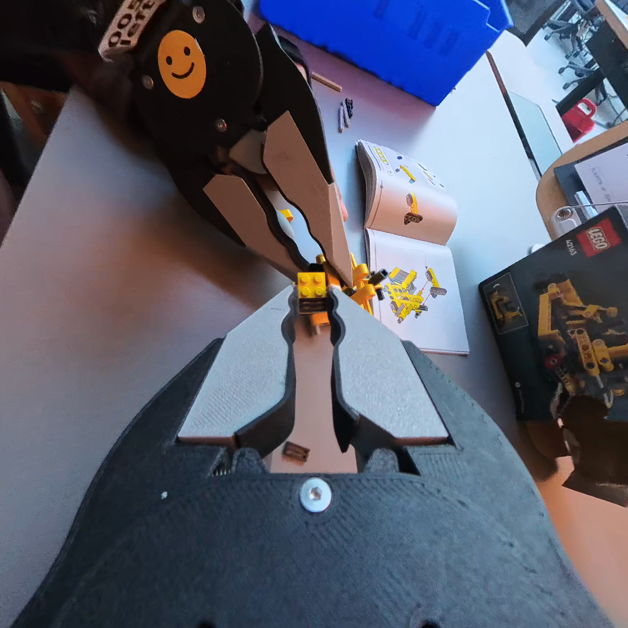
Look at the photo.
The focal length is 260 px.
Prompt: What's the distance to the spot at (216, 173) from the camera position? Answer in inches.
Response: That's 6.1in.

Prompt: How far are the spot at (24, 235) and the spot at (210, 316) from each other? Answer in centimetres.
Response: Straight line: 11.9cm.

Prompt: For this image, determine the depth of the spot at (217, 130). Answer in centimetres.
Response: Depth: 14.0cm.

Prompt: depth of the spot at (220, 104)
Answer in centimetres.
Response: Looks like 13.4cm.

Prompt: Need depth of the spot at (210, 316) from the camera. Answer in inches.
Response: Roughly 7.2in from the viewpoint.

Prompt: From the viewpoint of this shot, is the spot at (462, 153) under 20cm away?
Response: no

